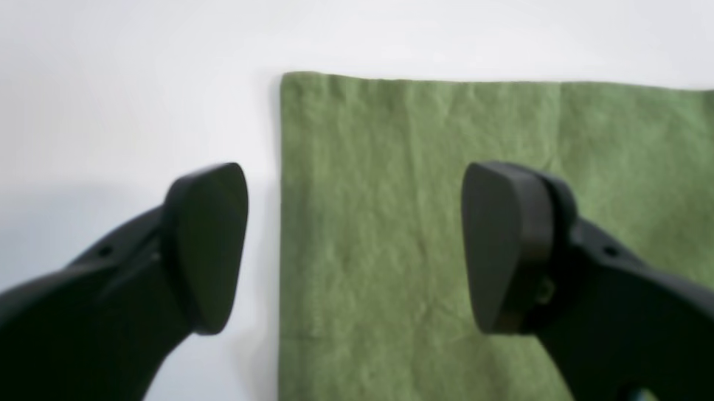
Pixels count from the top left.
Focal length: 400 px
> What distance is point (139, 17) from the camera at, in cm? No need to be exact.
19 centimeters
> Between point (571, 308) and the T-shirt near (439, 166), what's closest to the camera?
Point (571, 308)
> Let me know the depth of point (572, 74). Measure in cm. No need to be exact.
18 centimeters
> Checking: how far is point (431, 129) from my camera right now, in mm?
174 millimeters
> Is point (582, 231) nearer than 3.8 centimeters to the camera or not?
No
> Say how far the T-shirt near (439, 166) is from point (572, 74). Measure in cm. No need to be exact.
7 centimeters
